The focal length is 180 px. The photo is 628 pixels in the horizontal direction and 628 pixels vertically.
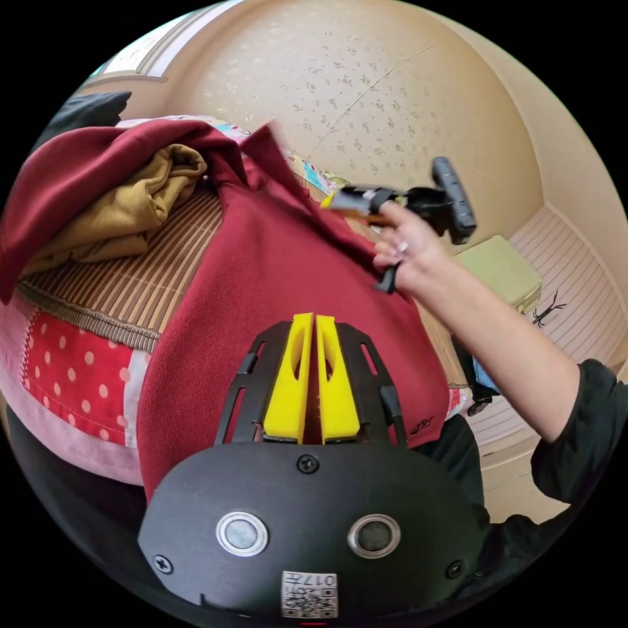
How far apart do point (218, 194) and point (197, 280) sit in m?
0.215

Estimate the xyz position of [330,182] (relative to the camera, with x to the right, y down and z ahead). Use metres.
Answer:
(0.099, -0.972, 1.100)

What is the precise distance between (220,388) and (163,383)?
0.119ft

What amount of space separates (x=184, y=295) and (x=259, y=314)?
0.065 m

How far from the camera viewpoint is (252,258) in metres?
0.179

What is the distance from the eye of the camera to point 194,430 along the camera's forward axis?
81mm

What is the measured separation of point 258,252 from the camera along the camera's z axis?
0.635ft

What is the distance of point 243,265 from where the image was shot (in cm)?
16.5

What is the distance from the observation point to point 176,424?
0.249 ft

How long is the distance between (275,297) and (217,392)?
4.11 inches

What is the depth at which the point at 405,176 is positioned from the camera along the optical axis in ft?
4.175

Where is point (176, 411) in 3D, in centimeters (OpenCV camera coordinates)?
(-8.0, 5.3, 8.0)

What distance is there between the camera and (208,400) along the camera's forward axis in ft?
0.313

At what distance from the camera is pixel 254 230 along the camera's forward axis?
0.205 meters

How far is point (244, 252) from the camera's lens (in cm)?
17.3

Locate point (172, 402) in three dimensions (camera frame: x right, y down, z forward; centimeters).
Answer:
(-8.3, 4.8, 8.0)

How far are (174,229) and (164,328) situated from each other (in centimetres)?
12.1
